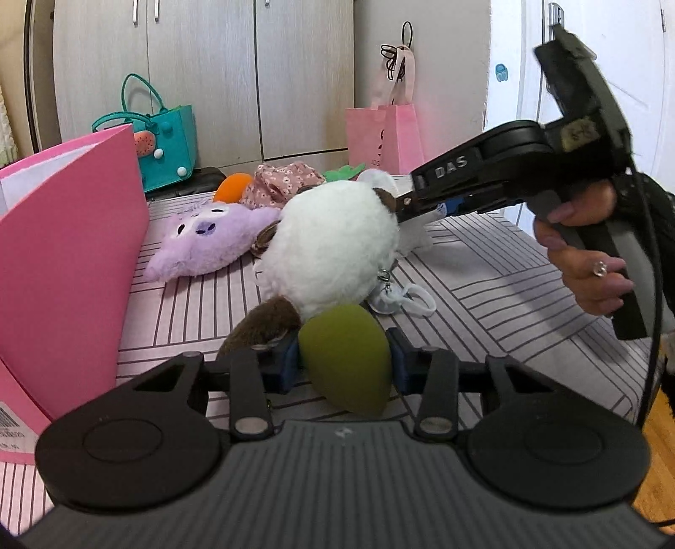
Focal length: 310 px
Question: How far is pixel <105, 338> from where the picture was taken (meters)? Leave out the unit.
Answer: 0.136

Question: Depth reading at pixel <403, 209> (meters)? Leave out the unit.
Answer: 0.209

Question: Pixel <231, 140> and pixel <403, 209>: distance (meters)? Leave out the unit.
Answer: 0.916

Question: Determine whether pixel <580, 99> is positioned farther from the camera than pixel <231, 140>. (yes/no)
Answer: No

Question: Estimate the distance between the camera and pixel <313, 475>. [meters] Leave out the unit.
Answer: 0.045

